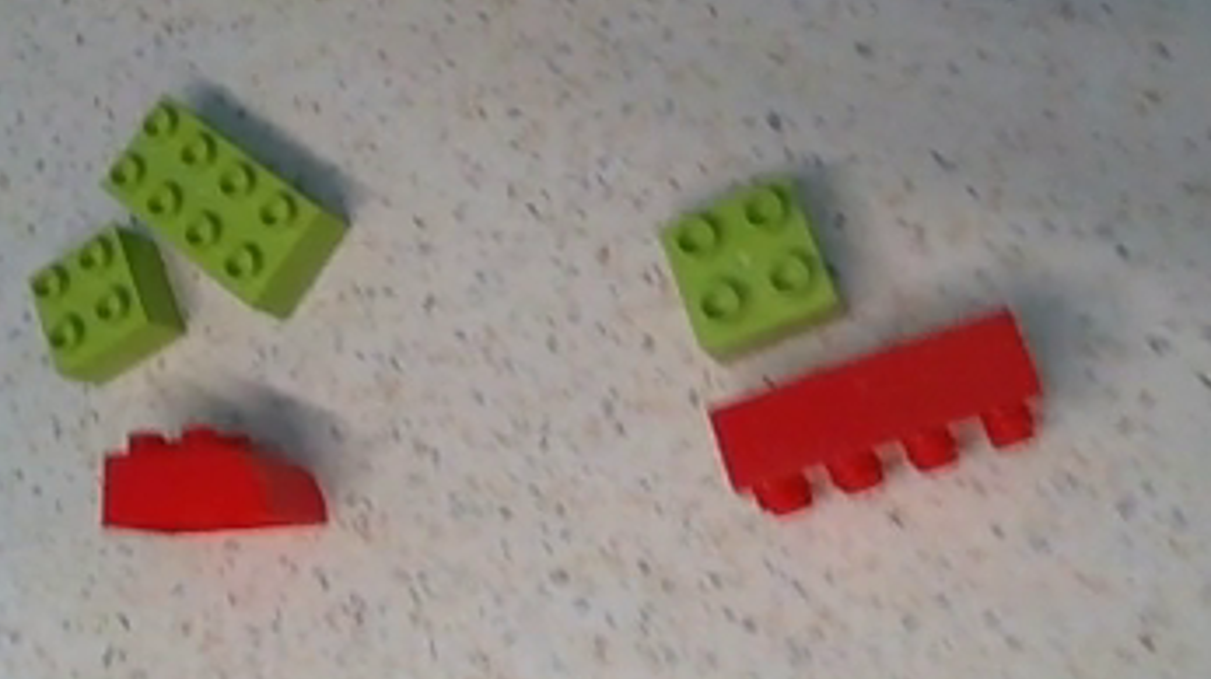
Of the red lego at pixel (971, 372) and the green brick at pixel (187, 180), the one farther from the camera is the green brick.
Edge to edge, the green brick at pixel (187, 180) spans 30 mm.
